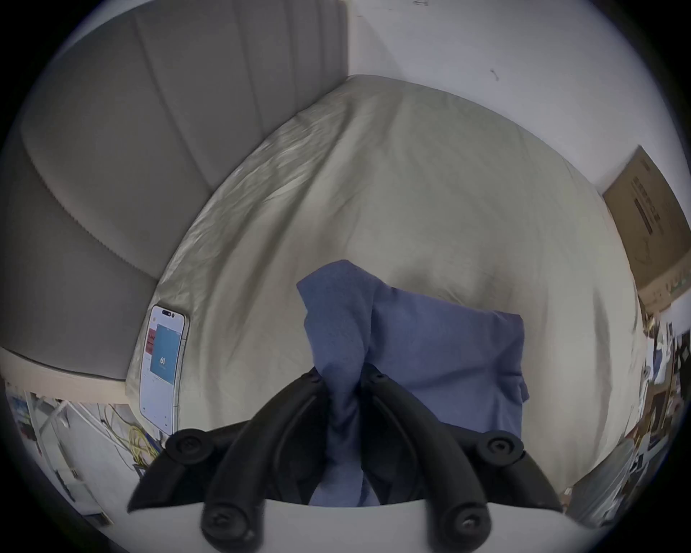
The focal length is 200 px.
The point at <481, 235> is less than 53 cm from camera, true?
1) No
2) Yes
2
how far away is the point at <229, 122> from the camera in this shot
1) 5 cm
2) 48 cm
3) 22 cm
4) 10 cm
3
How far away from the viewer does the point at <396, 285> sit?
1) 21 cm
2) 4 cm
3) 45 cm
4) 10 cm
1
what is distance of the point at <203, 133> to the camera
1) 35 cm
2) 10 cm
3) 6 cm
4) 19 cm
4
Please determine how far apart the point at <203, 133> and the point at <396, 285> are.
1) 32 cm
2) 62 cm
1
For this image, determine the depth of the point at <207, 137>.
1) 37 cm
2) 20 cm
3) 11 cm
2
